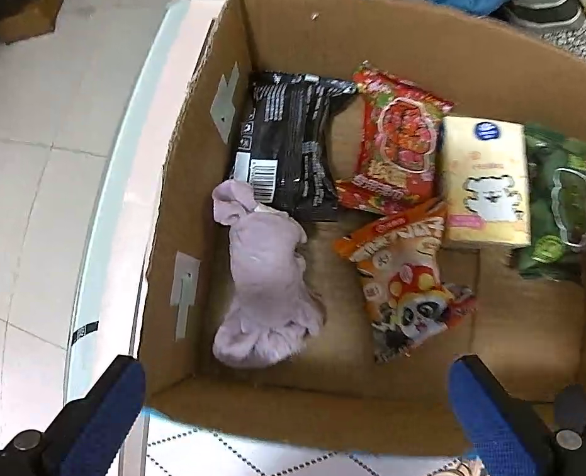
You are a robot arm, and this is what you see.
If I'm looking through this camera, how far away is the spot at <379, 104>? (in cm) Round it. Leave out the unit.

25

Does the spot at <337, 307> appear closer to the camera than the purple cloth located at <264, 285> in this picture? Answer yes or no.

No.

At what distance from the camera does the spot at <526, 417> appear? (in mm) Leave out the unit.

71

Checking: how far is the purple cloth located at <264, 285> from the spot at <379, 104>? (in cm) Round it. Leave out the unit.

15

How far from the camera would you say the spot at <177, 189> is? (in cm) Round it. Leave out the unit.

19

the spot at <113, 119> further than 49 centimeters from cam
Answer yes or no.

Yes.

